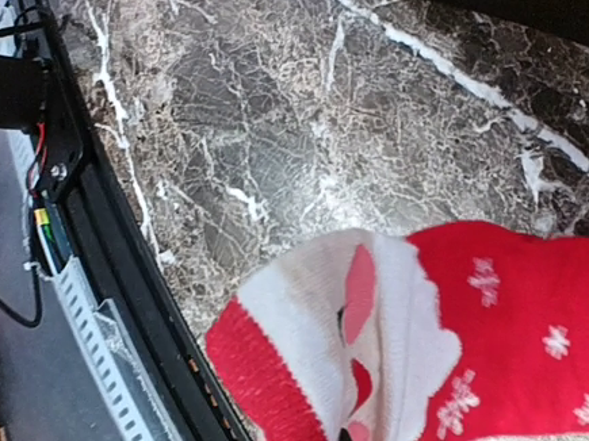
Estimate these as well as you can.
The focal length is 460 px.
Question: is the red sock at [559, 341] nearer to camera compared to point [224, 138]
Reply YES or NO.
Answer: YES.

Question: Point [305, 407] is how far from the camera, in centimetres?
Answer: 7.2 cm.

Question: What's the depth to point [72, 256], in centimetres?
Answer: 34.4 cm.

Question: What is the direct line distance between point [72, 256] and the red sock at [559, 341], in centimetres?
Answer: 33.9 cm.

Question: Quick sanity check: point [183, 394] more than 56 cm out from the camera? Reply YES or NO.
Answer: NO.

